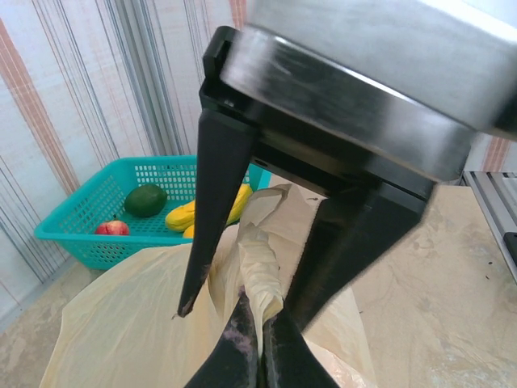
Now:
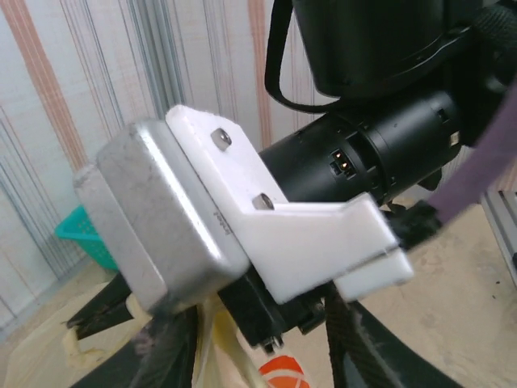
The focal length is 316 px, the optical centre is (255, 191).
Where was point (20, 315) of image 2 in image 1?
[2, 322]
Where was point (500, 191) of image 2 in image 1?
[488, 172]
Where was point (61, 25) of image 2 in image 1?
[29, 12]
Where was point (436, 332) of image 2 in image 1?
[432, 316]
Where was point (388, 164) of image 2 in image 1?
moved
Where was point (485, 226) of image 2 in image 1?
[475, 208]
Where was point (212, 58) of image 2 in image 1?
[193, 46]
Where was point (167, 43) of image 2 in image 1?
[145, 32]
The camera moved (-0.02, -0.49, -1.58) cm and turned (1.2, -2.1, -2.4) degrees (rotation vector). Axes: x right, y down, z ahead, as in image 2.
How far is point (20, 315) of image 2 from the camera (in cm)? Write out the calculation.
Match in image 1: (2, 322)
Lens distortion: small
With the camera's turn undone = (2, 322) rotated by (-1.2, 2.1, 2.4) degrees = (13, 316)
Disparity in x = 13 - 20 = -7 px, too small to triangulate
Estimated depth ≈ 51.9 cm
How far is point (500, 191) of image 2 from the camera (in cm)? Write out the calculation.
Match in image 1: (488, 172)
Lens distortion: small
With the camera's turn undone = (488, 172) rotated by (-1.2, 2.1, 2.4) degrees = (507, 188)
Disparity in x = 507 - 500 = 7 px, too small to triangulate
Estimated depth ≈ 66.1 cm
